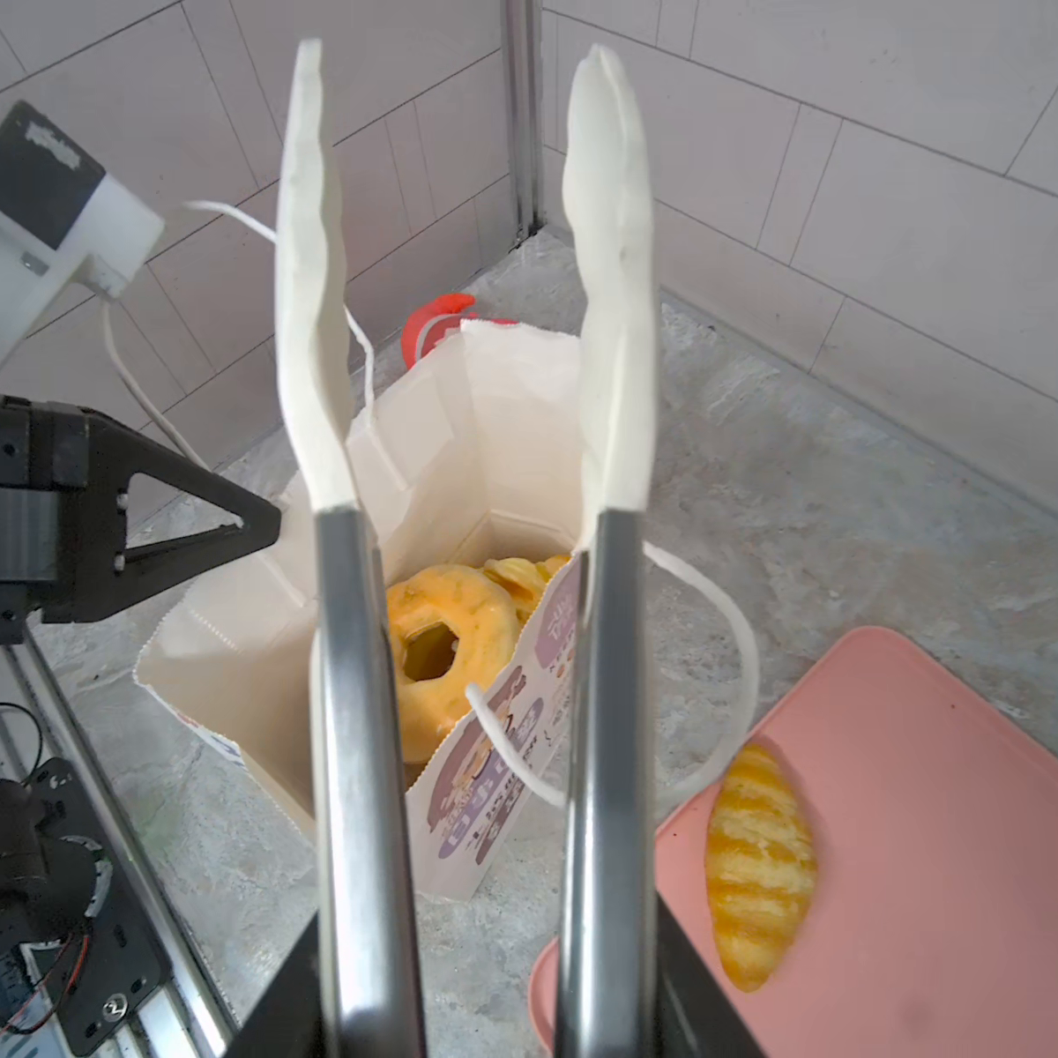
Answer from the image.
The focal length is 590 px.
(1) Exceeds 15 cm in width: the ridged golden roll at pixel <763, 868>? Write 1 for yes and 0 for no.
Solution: 0
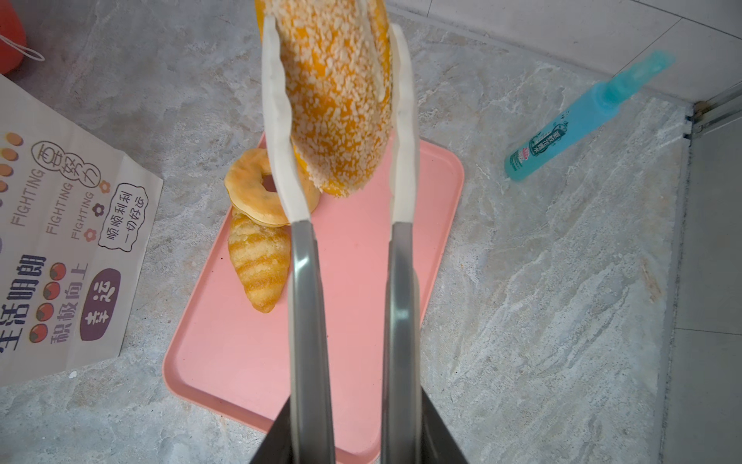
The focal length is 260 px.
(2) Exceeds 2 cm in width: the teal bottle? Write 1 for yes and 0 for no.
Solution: 1
